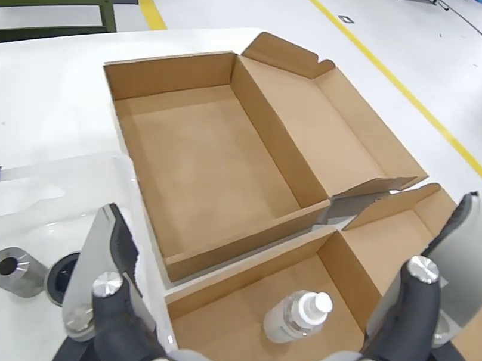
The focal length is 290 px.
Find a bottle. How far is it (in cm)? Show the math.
Location: (296, 317)
Endpoints: (290, 294), (304, 336)
Apparent size = √((304 - 290)² + (336 - 294)²) = 44 px
Physical size ≈ 3.9 cm
Distance = focal length · physical size / apparent size = 290 · 3.9 / 44 = 25.7 cm
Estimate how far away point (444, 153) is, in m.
1.556
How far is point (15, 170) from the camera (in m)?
0.262
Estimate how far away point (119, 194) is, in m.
0.353
